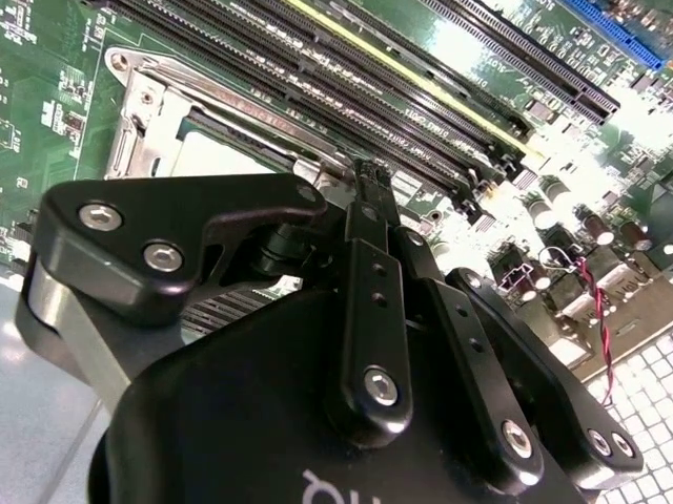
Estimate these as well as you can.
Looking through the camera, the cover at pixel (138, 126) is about 0.145 metres away.
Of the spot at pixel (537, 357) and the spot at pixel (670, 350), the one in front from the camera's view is the spot at pixel (537, 357).
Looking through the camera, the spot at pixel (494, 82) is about 0.137 metres away.
